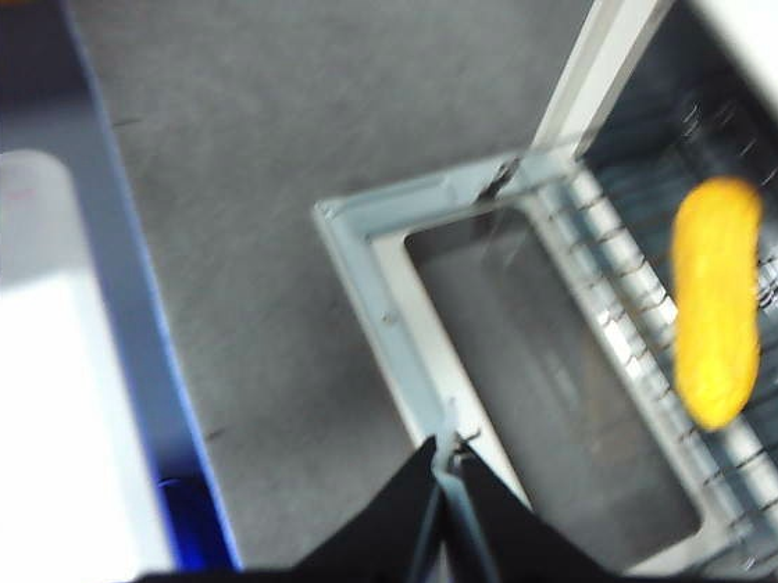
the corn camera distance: 30.3 cm
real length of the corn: 13.1 cm
